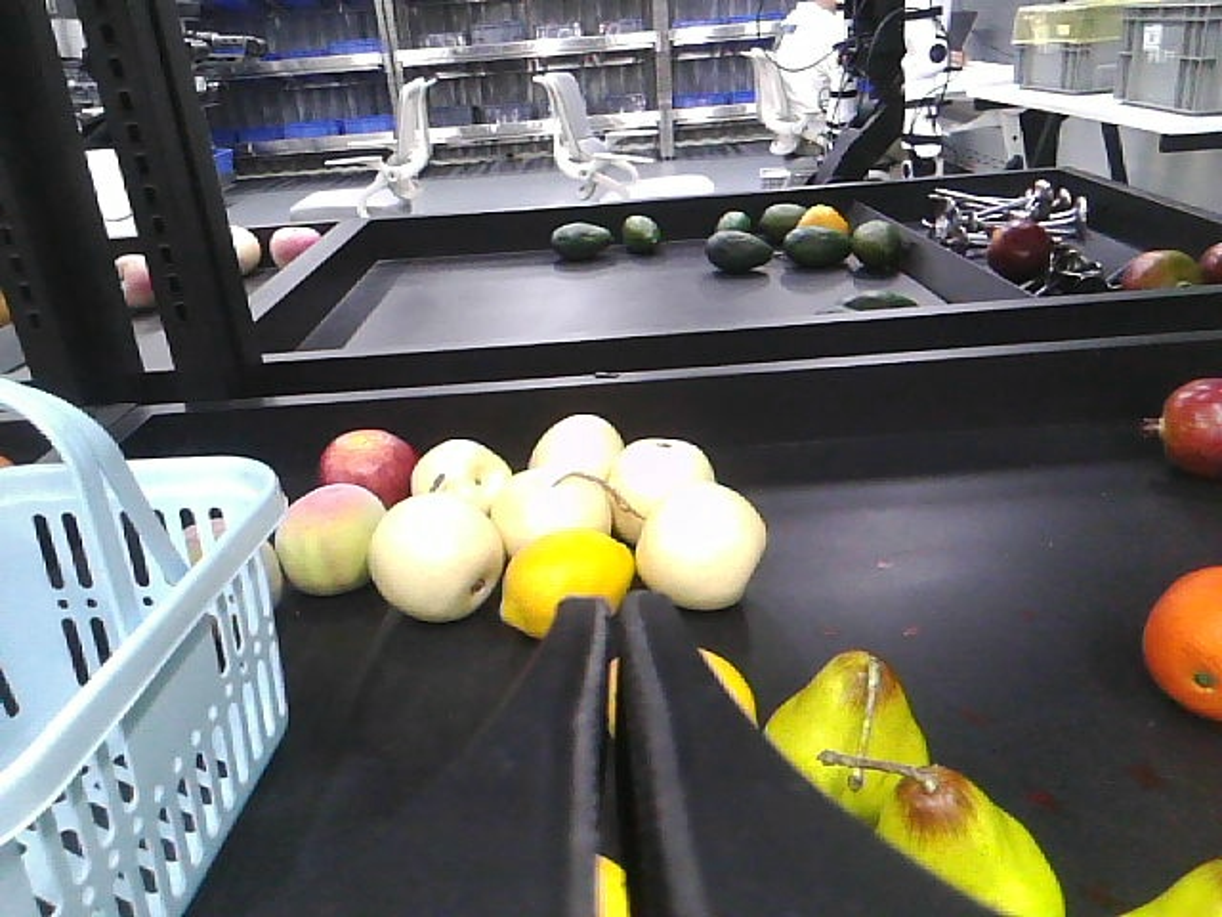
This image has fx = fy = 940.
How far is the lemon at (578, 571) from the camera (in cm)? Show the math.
Physical size: about 8.6 cm
Edges: (503, 600), (630, 553)
Size in pixels = sqrt((630 - 503)^2 + (600 - 553)^2) = 135 px
Depth = focal length * physical size / size in pixels = 940 * 8.6 / 135 = 59.9 cm
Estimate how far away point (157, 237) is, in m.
0.799
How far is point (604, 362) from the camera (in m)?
0.921
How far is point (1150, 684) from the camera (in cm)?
51.7
